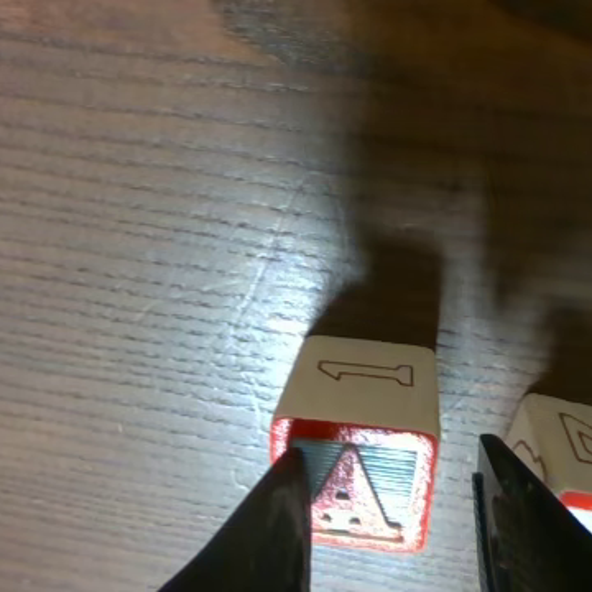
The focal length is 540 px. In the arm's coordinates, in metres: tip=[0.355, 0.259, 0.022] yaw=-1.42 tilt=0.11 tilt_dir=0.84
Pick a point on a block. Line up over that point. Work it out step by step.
Block: pixel (357, 411)
Going straight down, the gripper lands at: (375, 487)
Gap right in the image ≈ -0.004 m
Gap up in the image ≈ 0.013 m
Image right, in the arm's axes = (cos(yaw), sin(yaw)) = (cos(-1.42), sin(-1.42)) = (0.150, -0.989)
Image up, in the arm's axes = (-sin(yaw), cos(yaw)) = (0.989, 0.150)
Move = gap right * image right + gap up * image up = -0.004 * (0.150, -0.989) + 0.013 * (0.989, 0.150) = (0.012, 0.006) m
Goal = tip + move = (0.355, 0.259) + (0.012, 0.006) = (0.367, 0.265) m
Distance to move = sqrt(0.012^2 + 0.006^2) = 0.013 m
Lined up before the move (within 0.02 m)? 0.013 < 0.02, so yes
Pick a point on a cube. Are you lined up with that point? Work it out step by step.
Cube: pixel (584, 444)
Going straight down, the gripper lands at: (375, 487)
Gap right in the image ≈ 0.041 m
Gap up in the image ≈ 0.001 m
Image right, in the arm's axes = (cos(yaw), sin(yaw)) = (cos(-1.42), sin(-1.42)) = (0.150, -0.989)
Image up, in the arm's axes = (-sin(yaw), cos(yaw)) = (0.989, 0.150)
Move = gap right * image right + gap up * image up = 0.041 * (0.150, -0.989) + 0.001 * (0.989, 0.150) = (0.007, -0.040) m
Goal = tip + move = (0.355, 0.259) + (0.007, -0.040) = (0.362, 0.219) m
Distance to move = sqrt(0.007^2 + (-0.040)^2) = 0.041 m
Lined up (within 0.02 m)? 0.041 >= 0.02, so no
